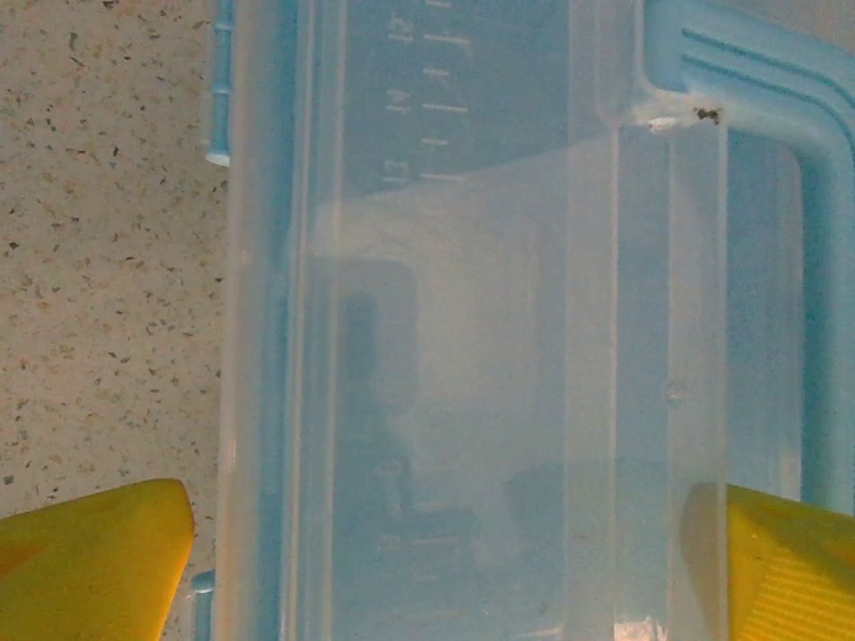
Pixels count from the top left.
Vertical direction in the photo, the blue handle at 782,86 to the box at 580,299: down.
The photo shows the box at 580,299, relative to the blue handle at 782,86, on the left.
